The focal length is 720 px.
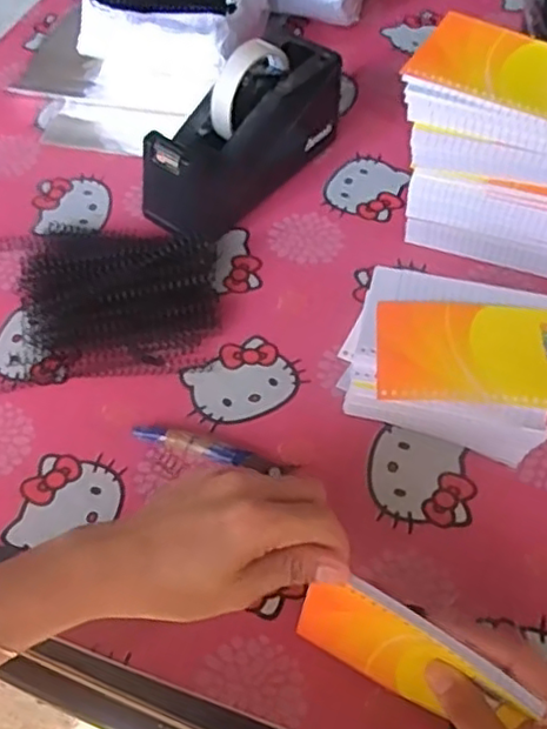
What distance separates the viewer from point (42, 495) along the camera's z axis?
19.81 inches

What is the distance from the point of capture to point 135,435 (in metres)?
0.518

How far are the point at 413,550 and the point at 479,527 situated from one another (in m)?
0.050

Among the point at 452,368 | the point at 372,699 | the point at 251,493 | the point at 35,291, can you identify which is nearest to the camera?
the point at 251,493

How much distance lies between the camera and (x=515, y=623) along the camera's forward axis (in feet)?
1.492

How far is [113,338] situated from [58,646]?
0.797 ft

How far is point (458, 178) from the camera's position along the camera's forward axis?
1.892ft

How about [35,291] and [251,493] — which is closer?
[251,493]

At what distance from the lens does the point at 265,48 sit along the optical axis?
0.625 meters

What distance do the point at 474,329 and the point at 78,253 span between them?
13.11 inches

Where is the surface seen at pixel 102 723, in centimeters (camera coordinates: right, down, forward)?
(-11.0, 23.3, 44.9)

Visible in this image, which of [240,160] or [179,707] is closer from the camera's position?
[179,707]

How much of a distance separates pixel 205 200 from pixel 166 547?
356 mm

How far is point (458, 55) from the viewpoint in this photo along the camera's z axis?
1.730ft

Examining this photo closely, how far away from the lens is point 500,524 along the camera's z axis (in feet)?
1.620

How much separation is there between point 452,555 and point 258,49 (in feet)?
1.454

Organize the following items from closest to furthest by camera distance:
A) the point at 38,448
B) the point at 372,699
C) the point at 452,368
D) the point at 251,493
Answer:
the point at 251,493 < the point at 372,699 < the point at 452,368 < the point at 38,448

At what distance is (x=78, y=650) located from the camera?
17.02 inches

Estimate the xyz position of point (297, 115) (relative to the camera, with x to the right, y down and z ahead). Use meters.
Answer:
(0.021, -0.221, 0.651)

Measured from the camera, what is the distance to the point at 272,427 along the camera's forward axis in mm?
538

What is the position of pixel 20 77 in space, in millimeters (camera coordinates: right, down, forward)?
(-283, -321, 806)

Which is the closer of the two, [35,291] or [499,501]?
[499,501]

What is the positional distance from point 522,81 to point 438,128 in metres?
0.062
